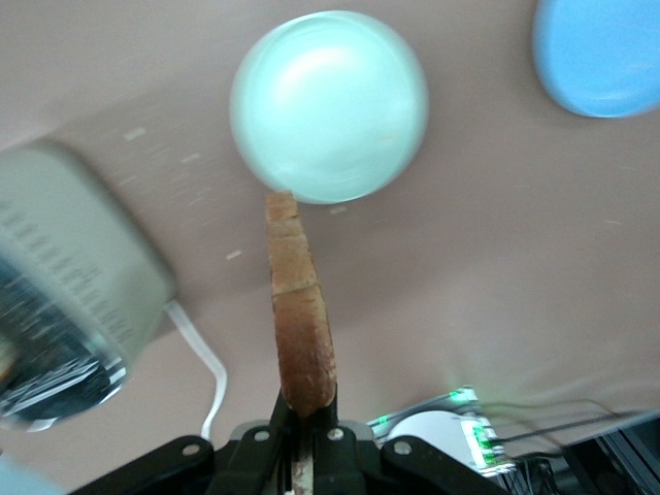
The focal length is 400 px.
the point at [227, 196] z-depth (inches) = 19.5
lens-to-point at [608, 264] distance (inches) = 22.2
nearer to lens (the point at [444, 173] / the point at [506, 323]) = point at [444, 173]
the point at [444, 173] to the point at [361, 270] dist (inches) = 6.6
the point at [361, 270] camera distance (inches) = 21.8
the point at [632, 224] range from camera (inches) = 21.0
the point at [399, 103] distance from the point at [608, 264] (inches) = 15.2
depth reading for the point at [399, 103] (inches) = 17.5
